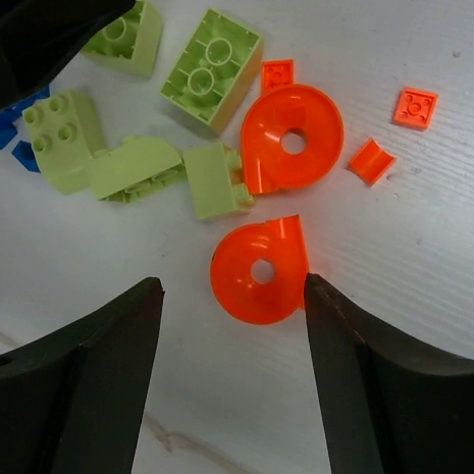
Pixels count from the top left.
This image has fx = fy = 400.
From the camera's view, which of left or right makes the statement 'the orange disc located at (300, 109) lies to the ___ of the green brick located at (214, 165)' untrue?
Left
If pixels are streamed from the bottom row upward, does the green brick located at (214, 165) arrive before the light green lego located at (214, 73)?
Yes
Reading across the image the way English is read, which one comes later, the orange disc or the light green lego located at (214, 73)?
The orange disc
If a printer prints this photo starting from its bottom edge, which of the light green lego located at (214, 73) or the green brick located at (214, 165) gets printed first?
The green brick
